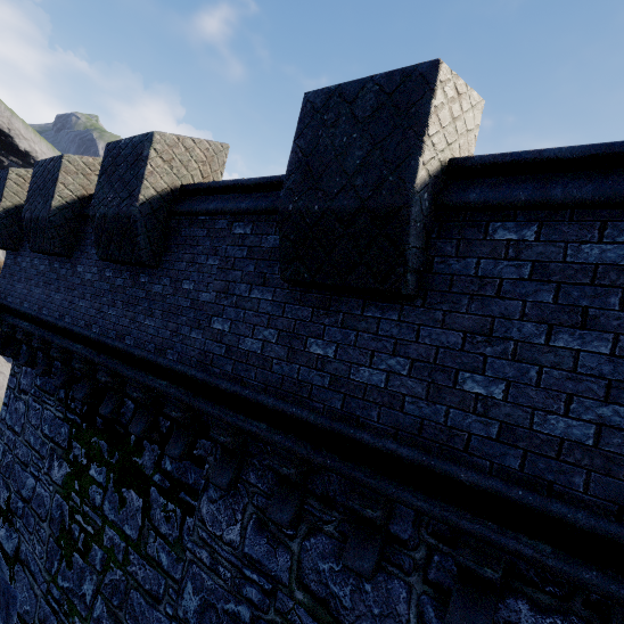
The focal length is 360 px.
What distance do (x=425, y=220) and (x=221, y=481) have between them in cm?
378

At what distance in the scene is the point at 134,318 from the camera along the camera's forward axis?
222 inches

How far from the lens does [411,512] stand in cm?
325

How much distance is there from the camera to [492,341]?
2686 mm

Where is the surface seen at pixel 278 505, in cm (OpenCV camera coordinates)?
(-37, 213, 392)

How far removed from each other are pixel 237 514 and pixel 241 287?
2804 millimetres

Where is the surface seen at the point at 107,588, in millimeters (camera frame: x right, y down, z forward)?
(-3229, 4385, 5696)

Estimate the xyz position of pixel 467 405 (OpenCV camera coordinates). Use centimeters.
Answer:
(119, 72, 270)

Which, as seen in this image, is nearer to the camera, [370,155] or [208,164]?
[370,155]

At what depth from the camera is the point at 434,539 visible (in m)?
3.09

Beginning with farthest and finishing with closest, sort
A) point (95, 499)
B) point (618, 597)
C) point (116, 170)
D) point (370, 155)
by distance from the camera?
point (95, 499) → point (116, 170) → point (370, 155) → point (618, 597)

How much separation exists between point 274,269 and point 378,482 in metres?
2.44

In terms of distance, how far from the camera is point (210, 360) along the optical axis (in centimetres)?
450

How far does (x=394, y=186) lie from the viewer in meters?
2.83

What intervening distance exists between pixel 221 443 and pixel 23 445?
6.89 meters

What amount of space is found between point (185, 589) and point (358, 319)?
14.4 ft

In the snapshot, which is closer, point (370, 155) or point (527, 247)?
point (527, 247)

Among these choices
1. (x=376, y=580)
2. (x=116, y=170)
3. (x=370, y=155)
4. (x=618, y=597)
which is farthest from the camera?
(x=116, y=170)

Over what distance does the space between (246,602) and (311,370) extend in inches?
117

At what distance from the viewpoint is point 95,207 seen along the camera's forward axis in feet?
19.2

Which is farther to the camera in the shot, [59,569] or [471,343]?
[59,569]

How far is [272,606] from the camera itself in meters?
3.92

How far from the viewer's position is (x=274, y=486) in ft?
13.8
